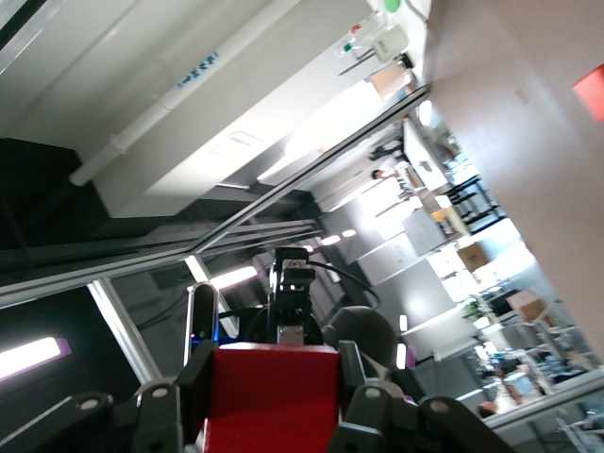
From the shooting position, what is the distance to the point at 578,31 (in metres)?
0.42

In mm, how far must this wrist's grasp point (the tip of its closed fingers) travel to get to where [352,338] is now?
540

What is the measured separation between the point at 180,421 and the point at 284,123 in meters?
3.54

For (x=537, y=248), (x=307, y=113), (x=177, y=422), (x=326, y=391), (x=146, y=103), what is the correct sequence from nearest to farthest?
(x=177, y=422) → (x=326, y=391) → (x=537, y=248) → (x=146, y=103) → (x=307, y=113)

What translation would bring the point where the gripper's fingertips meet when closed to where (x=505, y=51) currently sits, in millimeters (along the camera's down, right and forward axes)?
(-355, 347, 440)

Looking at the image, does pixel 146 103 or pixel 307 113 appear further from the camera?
pixel 307 113

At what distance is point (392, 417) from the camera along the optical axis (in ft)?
0.35

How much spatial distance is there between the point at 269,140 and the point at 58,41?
72.42 inches

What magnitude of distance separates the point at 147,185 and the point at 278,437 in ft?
11.43

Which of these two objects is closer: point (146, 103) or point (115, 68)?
point (115, 68)

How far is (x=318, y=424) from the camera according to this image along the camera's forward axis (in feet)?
0.47

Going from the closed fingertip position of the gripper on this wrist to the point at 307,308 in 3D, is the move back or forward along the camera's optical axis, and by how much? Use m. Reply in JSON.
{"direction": "forward", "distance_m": 0.160}

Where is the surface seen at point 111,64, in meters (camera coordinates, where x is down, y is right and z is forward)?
(-1.236, -1.455, 2.735)

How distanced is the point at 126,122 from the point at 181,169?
2.094 feet

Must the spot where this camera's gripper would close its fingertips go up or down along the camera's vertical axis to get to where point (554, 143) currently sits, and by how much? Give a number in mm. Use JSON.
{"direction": "up", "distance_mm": 207}

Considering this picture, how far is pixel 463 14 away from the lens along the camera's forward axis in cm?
67.3

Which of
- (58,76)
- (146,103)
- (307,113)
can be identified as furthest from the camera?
(307,113)

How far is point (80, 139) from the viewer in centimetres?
334.3

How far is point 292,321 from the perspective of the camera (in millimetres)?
322

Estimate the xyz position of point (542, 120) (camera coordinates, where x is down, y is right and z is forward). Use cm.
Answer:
(-18.5, 40.9, 62.2)

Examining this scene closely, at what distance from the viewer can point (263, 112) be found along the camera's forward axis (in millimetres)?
3085

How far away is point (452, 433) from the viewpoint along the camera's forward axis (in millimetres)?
95

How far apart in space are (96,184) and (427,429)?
3.92 metres

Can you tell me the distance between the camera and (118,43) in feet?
8.52

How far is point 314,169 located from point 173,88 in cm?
210.6

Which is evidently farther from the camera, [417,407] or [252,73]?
[252,73]

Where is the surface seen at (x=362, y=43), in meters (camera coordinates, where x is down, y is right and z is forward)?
(-0.658, 0.209, 1.297)
